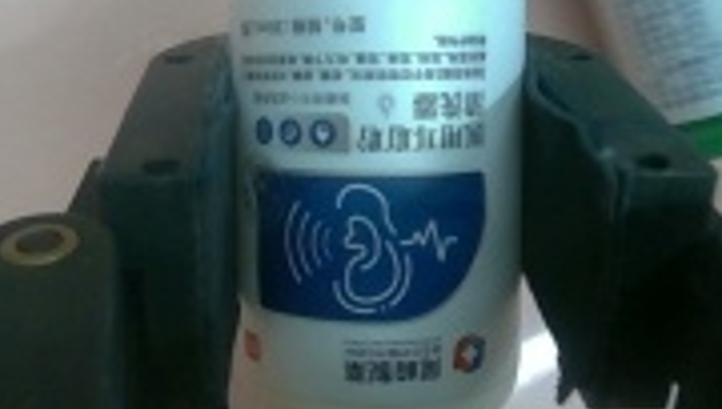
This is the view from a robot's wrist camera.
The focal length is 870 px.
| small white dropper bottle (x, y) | (375, 182) |
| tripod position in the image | Not found. |
